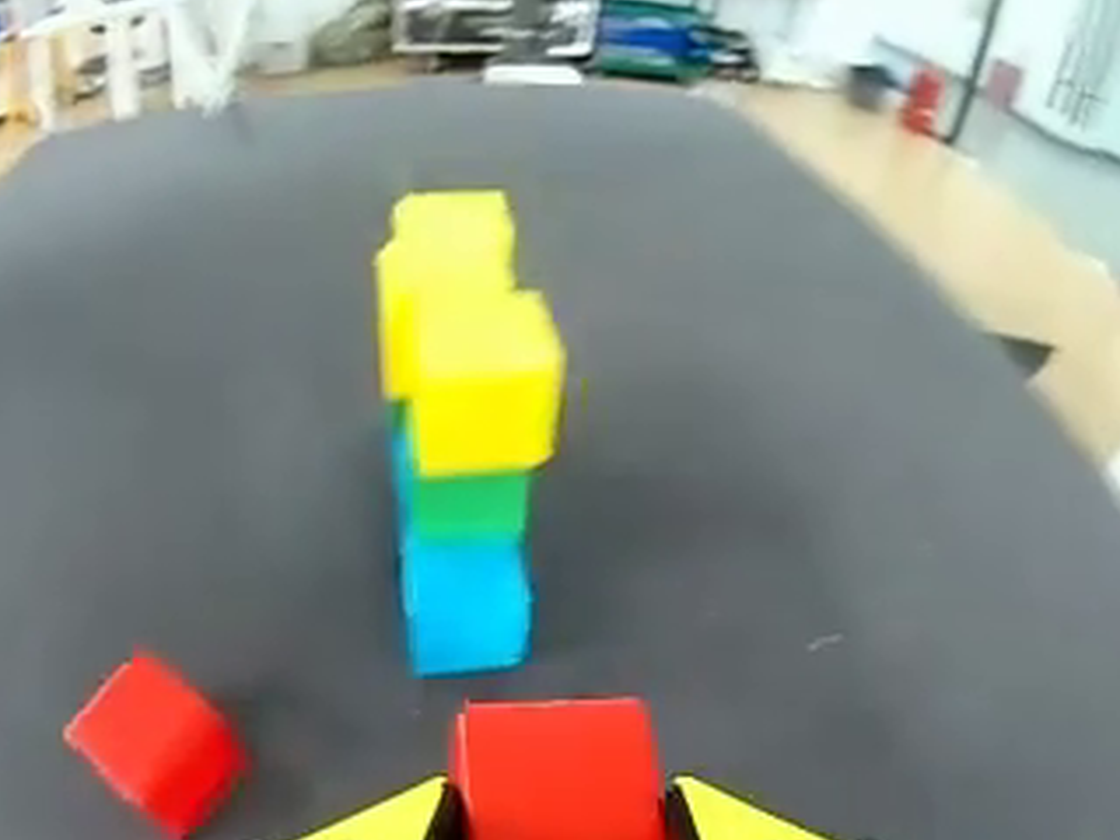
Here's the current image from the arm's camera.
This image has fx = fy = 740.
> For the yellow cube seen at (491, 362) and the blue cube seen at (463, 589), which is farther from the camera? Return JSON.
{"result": "blue cube"}
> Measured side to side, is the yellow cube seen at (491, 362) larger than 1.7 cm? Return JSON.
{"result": true}
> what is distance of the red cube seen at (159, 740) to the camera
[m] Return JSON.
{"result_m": 0.143}
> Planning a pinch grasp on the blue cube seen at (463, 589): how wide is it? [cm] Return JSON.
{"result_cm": 3.3}
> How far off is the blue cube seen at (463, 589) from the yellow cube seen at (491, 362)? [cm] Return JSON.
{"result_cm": 6.2}
